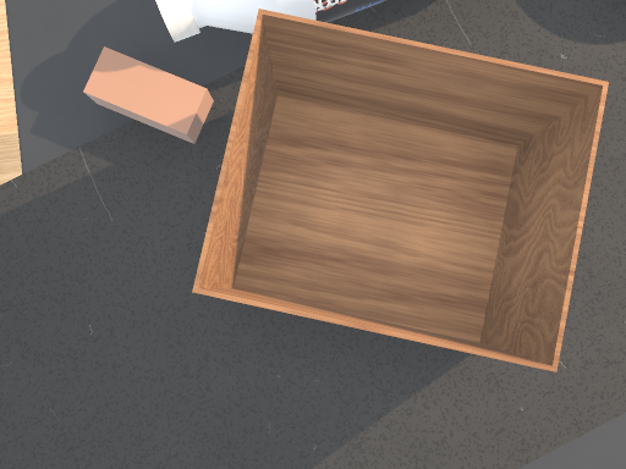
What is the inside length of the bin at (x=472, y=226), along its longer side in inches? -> 4.9 inches
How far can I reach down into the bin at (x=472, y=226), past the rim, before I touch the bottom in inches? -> 3.6 inches
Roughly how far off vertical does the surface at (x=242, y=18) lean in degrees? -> 15°
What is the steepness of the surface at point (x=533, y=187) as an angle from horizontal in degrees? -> 90°
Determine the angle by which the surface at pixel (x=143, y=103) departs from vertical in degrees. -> 90°
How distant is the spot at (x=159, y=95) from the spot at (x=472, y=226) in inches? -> 6.6 inches
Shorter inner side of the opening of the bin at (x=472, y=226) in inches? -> 4.0 inches
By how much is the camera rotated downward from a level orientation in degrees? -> 85°
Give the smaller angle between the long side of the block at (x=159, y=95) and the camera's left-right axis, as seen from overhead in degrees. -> 23°
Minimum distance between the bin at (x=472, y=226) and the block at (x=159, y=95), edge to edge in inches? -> 1.2 inches
